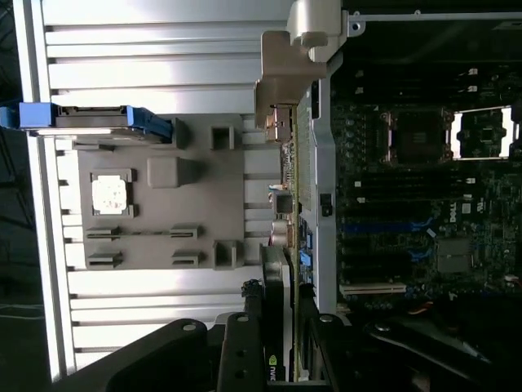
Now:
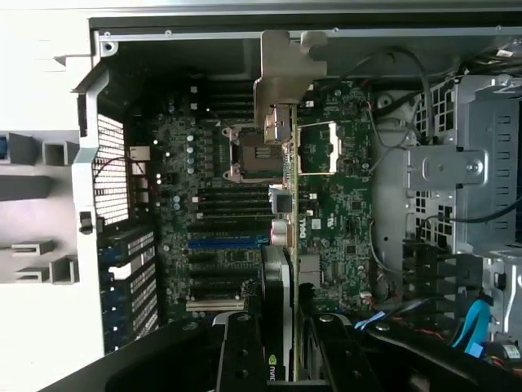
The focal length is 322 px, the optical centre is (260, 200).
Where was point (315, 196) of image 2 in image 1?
[473, 180]
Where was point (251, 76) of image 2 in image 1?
[414, 60]
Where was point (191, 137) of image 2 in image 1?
[351, 122]
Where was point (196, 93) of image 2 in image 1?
[360, 77]
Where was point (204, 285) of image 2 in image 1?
[355, 269]
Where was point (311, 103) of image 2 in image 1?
[475, 88]
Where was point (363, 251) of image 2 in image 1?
[510, 235]
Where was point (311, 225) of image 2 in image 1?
[462, 210]
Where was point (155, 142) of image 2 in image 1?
hidden
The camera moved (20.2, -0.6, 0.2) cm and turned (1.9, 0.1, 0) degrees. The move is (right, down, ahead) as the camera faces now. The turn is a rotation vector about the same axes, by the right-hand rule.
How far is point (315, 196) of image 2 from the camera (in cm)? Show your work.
Match in image 1: (473, 180)
Lens distortion: small
Corrected for the turn = (473, 180) rotated by (-1.9, -0.1, 0) degrees = (472, 191)
Shift in x = 472 − 315 = 157 px
Pixels from centre = 472 − 260 = 212 px
Depth = (focal length × move right − pixels from centre × move ahead) ÷ shift = (322 × 20.2 − 212 × 0.2) ÷ 157 = (6504.4 − 42.4) ÷ 157 = 6462 ÷ 157 = 41.2 cm
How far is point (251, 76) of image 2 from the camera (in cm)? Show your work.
Match in image 1: (414, 60)
Lens distortion: small
Corrected for the turn = (414, 60) rotated by (-1.9, -0.1, 0) degrees = (411, 73)
Shift in x = 411 − 251 = 160 px
Pixels from centre = 411 − 260 = 151 px
Depth = (focal length × move right − pixels from centre × move ahead) ÷ shift = (322 × 20.2 − 151 × 0.2) ÷ 160 = (6504.4 − 30.2) ÷ 160 = 6474.2 ÷ 160 = 40.5 cm
